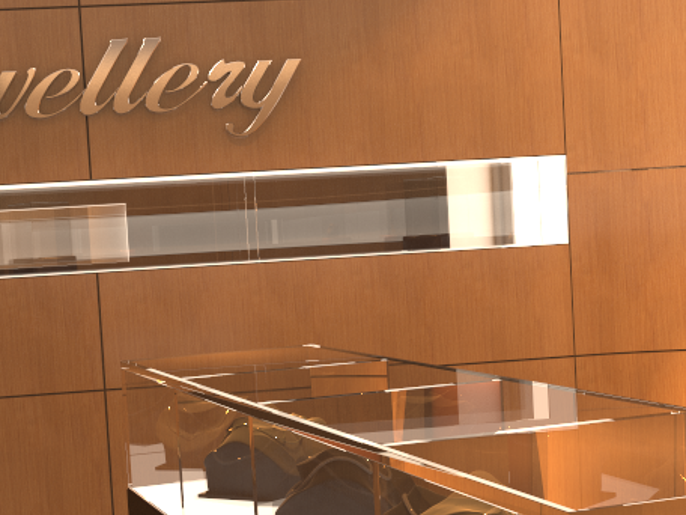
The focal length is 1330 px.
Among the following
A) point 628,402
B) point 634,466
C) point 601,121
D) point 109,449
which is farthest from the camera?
point 601,121

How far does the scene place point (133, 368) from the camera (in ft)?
12.1

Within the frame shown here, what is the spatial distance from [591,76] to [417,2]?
0.87 m

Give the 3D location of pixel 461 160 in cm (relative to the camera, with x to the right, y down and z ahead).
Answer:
(53, -43, 607)

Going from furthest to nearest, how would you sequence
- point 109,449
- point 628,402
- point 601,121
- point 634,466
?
point 601,121
point 109,449
point 628,402
point 634,466

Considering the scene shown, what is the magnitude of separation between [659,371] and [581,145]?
109 cm

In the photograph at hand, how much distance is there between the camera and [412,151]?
6.03m

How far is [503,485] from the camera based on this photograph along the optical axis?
1.71 metres

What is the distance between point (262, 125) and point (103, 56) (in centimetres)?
75

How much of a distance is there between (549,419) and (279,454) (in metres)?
0.54

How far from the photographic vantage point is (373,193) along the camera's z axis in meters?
6.00

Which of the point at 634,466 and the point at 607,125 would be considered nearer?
the point at 634,466

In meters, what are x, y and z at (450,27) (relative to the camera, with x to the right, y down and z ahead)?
(0.48, -1.02, 6.06)

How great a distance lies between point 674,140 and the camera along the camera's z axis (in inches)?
243

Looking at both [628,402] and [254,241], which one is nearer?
[628,402]

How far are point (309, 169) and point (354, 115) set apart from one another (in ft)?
1.03

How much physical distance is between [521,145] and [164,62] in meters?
1.64

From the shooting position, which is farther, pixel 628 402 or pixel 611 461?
pixel 628 402

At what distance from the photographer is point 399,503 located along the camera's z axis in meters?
1.99

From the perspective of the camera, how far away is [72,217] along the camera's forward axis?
5.76 meters

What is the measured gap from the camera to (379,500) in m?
2.06

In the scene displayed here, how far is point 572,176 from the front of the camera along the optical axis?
6.17 metres

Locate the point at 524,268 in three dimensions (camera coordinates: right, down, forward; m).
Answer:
(0.82, 0.05, 6.13)
